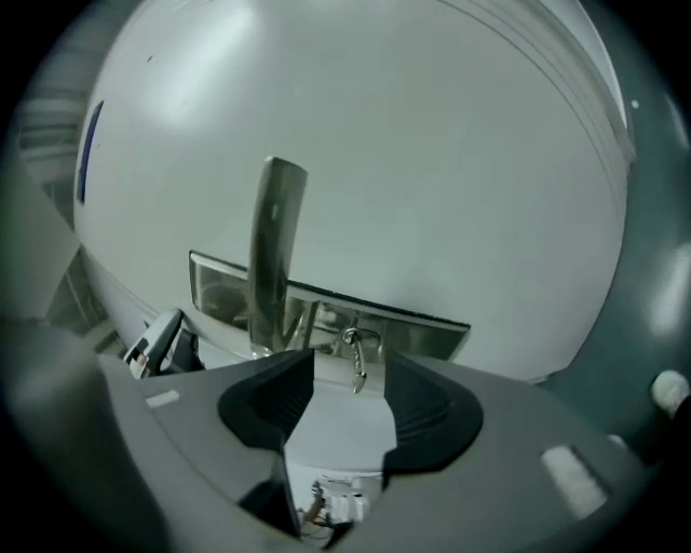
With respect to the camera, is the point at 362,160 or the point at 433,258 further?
the point at 433,258

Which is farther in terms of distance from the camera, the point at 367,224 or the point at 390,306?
the point at 390,306

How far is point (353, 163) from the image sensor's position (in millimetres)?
111

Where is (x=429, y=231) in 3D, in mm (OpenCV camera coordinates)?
(68, -33, 126)

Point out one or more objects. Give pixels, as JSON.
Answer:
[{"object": "small metal key", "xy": [360, 376]}, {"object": "door handle lever", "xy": [274, 243]}, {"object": "steel lock plate", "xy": [421, 331]}]

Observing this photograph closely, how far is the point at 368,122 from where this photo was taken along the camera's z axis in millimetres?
99

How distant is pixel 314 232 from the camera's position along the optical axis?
0.127 metres

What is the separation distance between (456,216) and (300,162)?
0.444ft

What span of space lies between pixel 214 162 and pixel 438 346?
302 millimetres

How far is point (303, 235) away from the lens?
0.420 feet

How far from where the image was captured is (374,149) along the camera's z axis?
0.107m

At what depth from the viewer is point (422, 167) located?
10.9cm

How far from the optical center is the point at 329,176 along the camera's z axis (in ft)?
0.373

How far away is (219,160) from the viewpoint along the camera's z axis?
4.19 inches

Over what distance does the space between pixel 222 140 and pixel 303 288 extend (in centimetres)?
15.6

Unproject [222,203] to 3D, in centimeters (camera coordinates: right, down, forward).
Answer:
(-11.3, -6.2, 11.9)

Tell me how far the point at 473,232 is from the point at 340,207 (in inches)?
4.76
